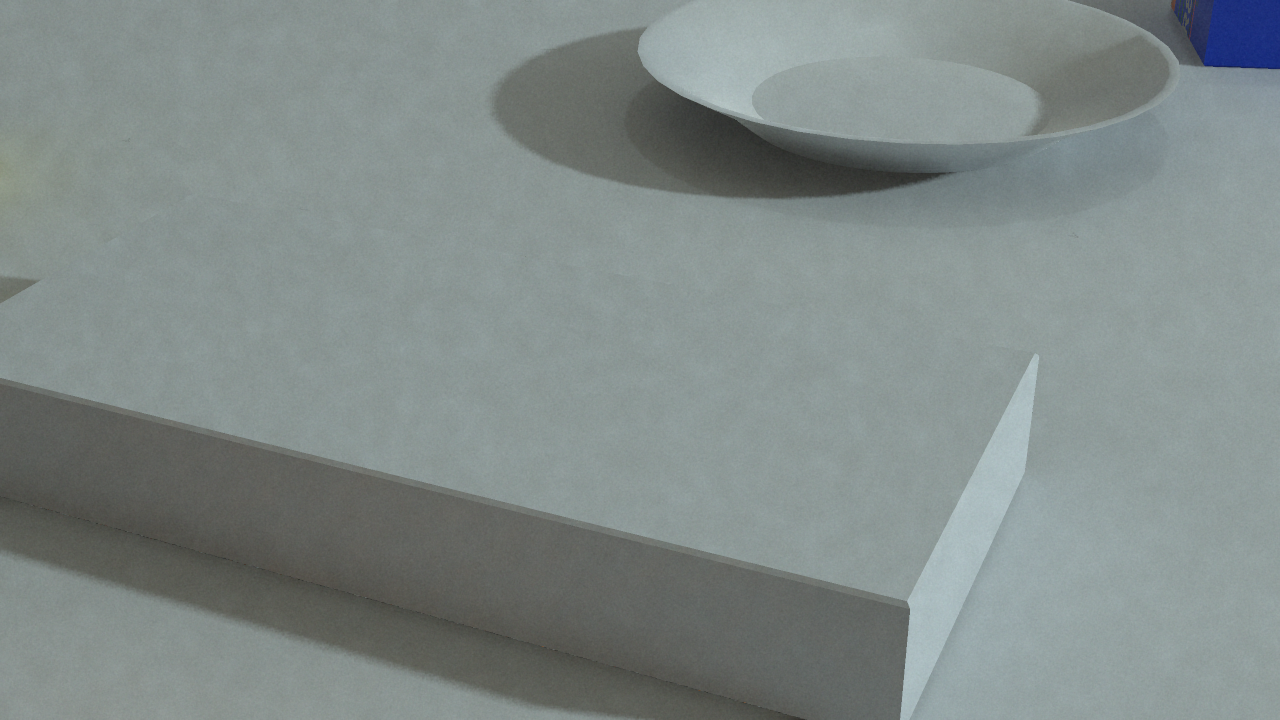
Operator: From this vantage point, how far off is the plate at 910,75? Reply in plain English.
Robot: Estimated at 58.4 cm.
Operator: From this vantage point, how far off is the spot at 889,21? Reply in plain English.
Robot: Estimated at 61.2 cm.
Operator: From this vantage point, how far off is the spot at 220,83? Reply in plain English.
Robot: Estimated at 58.7 cm.
Operator: From this vantage point, how far off is the spot at 987,155? Reply in plain English.
Robot: Estimated at 50.4 cm.
